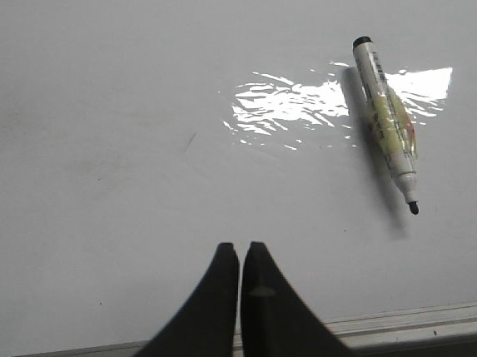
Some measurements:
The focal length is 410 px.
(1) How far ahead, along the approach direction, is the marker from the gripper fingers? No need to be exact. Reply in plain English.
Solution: Roughly 0.16m ahead of the tips.
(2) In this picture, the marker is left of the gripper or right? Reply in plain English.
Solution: For the marker, it's right.
